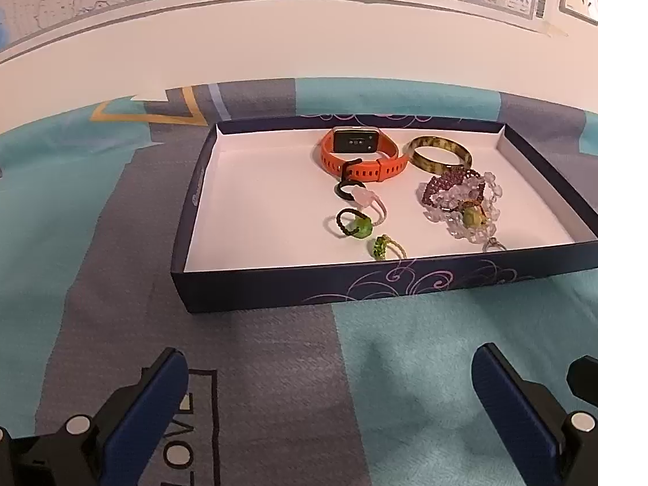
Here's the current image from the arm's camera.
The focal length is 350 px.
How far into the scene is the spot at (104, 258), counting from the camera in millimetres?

216mm

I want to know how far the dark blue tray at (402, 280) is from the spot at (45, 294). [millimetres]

227mm

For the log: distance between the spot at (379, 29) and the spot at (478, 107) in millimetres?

153mm

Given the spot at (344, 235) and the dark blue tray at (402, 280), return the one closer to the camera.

the dark blue tray at (402, 280)

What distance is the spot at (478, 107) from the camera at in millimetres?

364mm

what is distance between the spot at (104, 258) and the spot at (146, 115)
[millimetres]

206mm

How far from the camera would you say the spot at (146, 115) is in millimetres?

351mm

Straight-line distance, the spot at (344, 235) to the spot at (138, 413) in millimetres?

175mm

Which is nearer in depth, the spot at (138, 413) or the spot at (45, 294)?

the spot at (138, 413)

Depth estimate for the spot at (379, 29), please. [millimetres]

325mm

